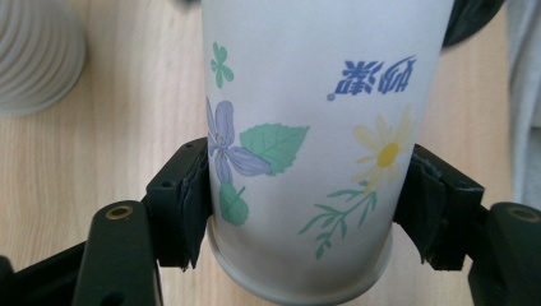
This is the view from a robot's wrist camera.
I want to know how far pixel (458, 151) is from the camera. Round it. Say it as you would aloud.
seventeen centimetres

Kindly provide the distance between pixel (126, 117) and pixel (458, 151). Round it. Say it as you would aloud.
twenty centimetres

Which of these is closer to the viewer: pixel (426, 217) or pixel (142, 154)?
pixel (426, 217)

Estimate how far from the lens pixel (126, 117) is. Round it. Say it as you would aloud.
fifteen centimetres

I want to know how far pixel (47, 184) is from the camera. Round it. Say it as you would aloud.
fifteen centimetres

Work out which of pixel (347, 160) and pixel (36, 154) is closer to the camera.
pixel (347, 160)

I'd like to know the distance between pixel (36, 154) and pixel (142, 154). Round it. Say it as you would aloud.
six centimetres

